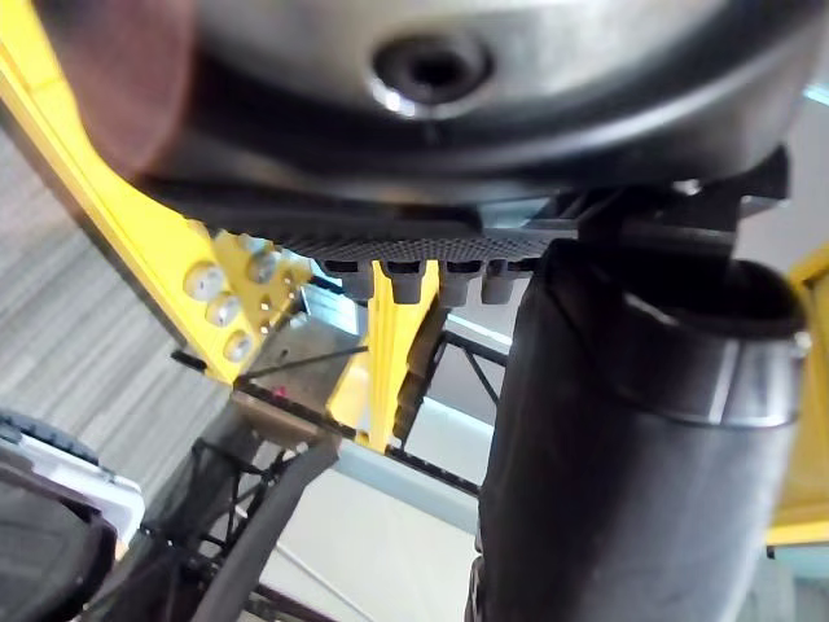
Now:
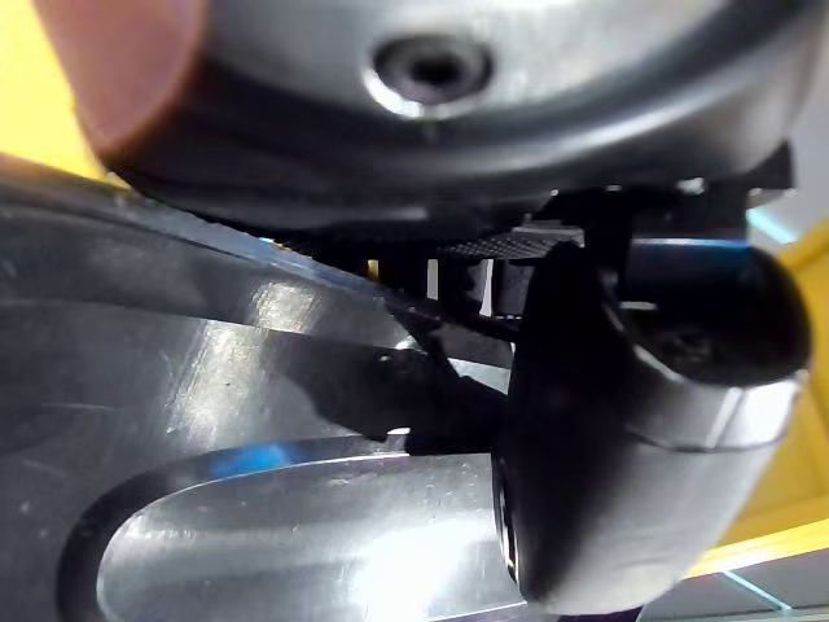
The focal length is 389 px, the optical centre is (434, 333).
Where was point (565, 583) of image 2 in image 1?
out of view
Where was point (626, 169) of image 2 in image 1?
on the gripper
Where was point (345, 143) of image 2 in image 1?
on the gripper
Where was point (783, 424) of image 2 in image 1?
on the gripper
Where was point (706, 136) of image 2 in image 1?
on the gripper
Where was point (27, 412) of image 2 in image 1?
out of view
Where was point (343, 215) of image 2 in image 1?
on the gripper
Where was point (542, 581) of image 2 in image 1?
out of view
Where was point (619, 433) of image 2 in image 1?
on the gripper
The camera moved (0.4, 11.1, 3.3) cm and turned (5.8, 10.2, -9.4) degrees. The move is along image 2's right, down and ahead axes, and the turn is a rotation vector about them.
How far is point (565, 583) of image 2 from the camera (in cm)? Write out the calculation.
Same point in image 1: out of view, so can't triangulate
Depth ≈ 7.5 cm
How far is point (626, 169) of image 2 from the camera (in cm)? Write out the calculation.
Same point in image 1: it moves with the camera, so can't triangulate
Depth ≈ 5.3 cm
